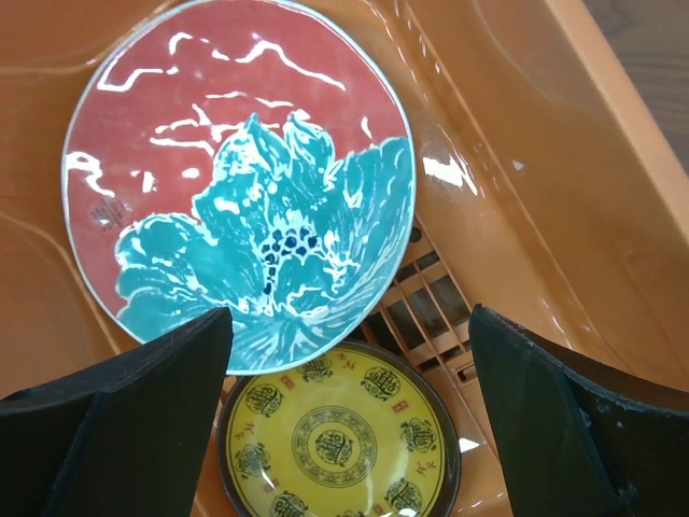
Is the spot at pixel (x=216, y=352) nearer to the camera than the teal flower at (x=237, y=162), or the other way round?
The spot at pixel (x=216, y=352).
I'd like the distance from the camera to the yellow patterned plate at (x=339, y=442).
0.269 m.
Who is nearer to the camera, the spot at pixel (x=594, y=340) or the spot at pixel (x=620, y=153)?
The spot at pixel (x=620, y=153).
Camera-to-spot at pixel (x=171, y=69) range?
0.249 m.
